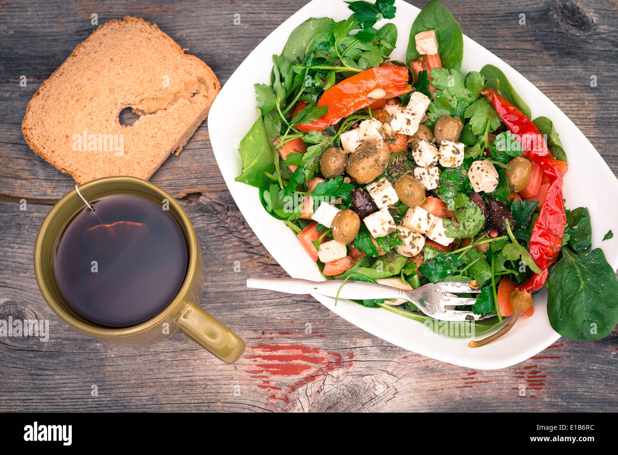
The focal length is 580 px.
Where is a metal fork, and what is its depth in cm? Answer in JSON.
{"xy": [363, 290], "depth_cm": 37.1}
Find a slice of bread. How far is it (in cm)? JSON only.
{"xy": [116, 88], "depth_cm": 44.8}
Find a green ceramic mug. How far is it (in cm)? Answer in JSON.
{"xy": [164, 319], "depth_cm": 32.6}
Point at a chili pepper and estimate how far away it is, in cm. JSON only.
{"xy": [554, 198], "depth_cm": 37.5}
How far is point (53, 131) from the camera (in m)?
0.444
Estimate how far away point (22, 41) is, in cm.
45.8
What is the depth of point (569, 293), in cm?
36.9
